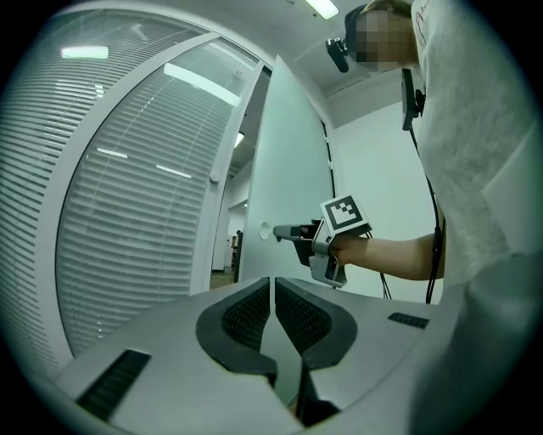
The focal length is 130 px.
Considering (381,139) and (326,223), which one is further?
(381,139)

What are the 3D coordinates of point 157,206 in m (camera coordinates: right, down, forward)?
(-0.283, -0.024, 0.258)

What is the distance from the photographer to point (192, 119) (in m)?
0.328

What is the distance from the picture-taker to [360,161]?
1065 millimetres

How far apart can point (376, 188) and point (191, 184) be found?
129.1cm

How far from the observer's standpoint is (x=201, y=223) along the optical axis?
0.320 metres

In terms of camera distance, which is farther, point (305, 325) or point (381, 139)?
point (381, 139)

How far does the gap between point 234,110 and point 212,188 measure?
1.193 ft

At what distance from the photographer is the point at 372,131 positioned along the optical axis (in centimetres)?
97.9

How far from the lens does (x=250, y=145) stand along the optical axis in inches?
118.84

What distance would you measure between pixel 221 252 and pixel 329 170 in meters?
3.578

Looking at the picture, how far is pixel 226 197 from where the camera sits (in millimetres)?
3889

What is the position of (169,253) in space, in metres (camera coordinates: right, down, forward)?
(-0.251, 0.094, 0.261)

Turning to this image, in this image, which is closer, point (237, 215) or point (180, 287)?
point (180, 287)

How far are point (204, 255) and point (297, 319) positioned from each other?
0.309 meters

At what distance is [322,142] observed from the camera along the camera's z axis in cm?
101.9

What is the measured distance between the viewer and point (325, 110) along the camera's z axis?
4.367 feet

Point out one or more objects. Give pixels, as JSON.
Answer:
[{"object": "door", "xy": [288, 161]}]
